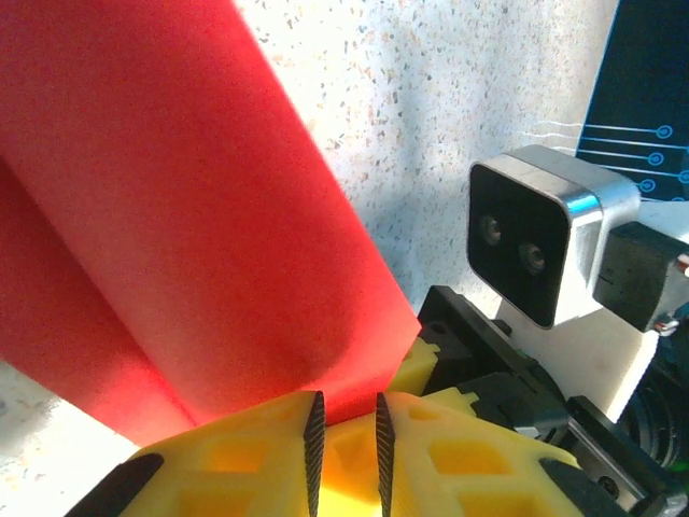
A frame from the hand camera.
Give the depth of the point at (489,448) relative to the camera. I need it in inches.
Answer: 2.6 inches, roughly.
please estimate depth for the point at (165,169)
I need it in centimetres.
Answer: The camera is 7.6 centimetres from the point at (165,169).
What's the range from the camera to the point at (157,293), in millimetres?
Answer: Looks like 85 millimetres.
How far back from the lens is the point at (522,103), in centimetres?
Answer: Somewhere near 29.7 centimetres.
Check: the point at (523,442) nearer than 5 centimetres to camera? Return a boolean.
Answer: False
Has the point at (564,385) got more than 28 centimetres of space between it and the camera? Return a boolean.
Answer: False
